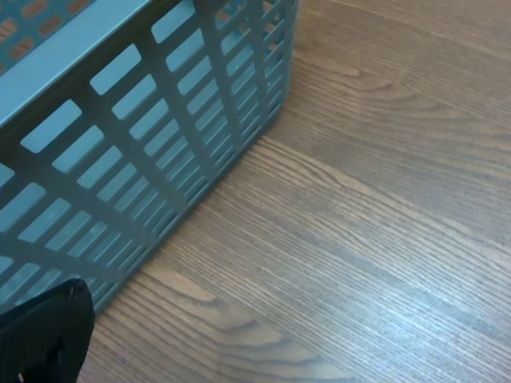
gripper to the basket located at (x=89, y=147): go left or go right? Left.
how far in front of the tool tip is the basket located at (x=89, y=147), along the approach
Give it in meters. 0.106 meters.
